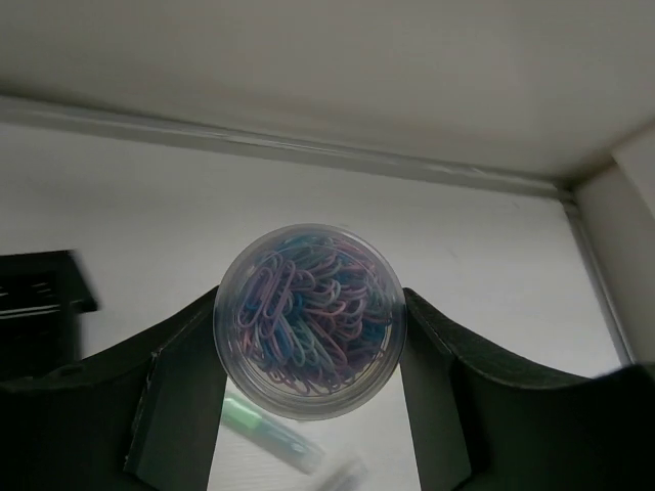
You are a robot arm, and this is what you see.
**Which is nearer to the camera, would you say: the point at (384,323) or the point at (489,166)?
(A) the point at (489,166)
(B) the point at (384,323)**
(B) the point at (384,323)

**From the camera, how far is the point at (459,365)?
(A) 0.036 m
(B) 0.077 m**
(B) 0.077 m

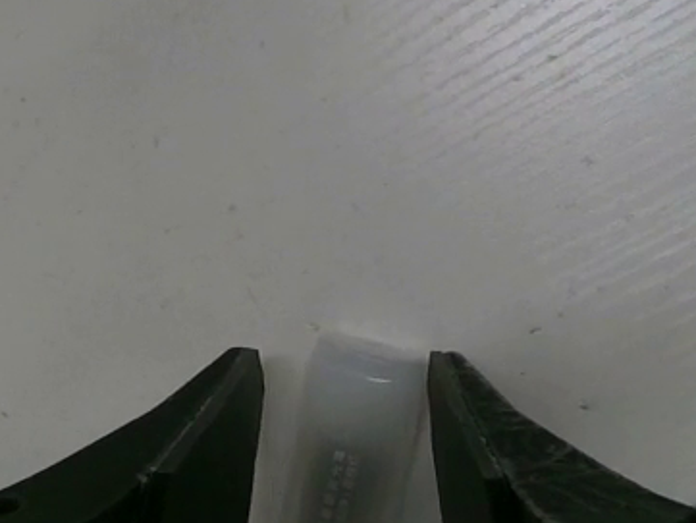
**Which is nearer to the camera, would you say: the point at (434,444) or the point at (114,506)?
(A) the point at (114,506)
(B) the point at (434,444)**
(A) the point at (114,506)

**From the camera, how far is the point at (53,244)?
(A) 0.547 m
(B) 0.096 m
(C) 0.306 m
(D) 0.171 m**
(D) 0.171 m

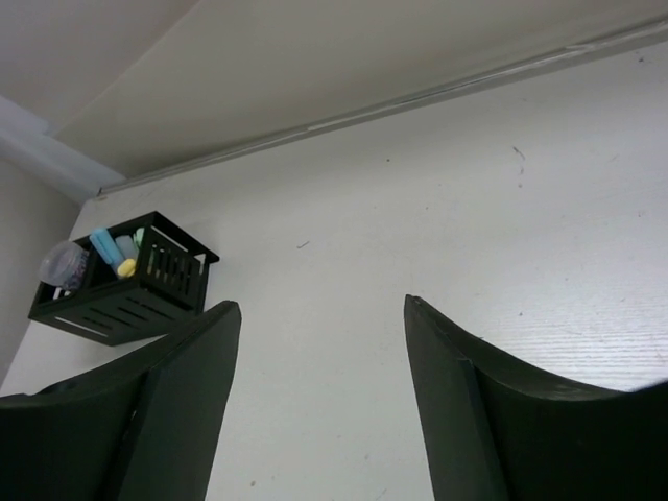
**Which is nearer to the camera, would you say: the point at (255,197) or the point at (455,114)?
(A) the point at (455,114)
(B) the point at (255,197)**
(A) the point at (455,114)

**From the camera, how far is the point at (270,261)?
(A) 0.306 m
(B) 0.564 m**
(B) 0.564 m

